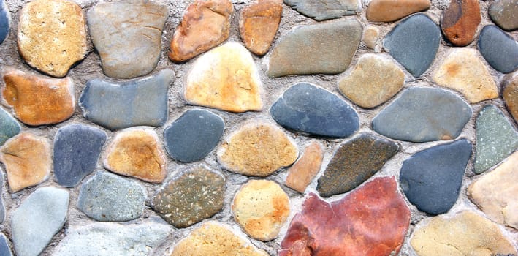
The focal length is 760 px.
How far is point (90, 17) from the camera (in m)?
1.59
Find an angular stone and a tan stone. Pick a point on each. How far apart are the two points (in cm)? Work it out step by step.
Angular stone: at (423, 115), depth ≈ 167.4 cm
Tan stone: at (257, 151), depth ≈ 165.0 cm
Offset in the image plane ≈ 37.1 cm
Depth offset = 167.4 - 165.0 = 2.4 cm
Straight-line distance = √(offset in the image plane² + depth offset²) = √(37.1² + 2.4²) = 37.2 cm
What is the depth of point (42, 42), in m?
1.57
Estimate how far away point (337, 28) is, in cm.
163.6
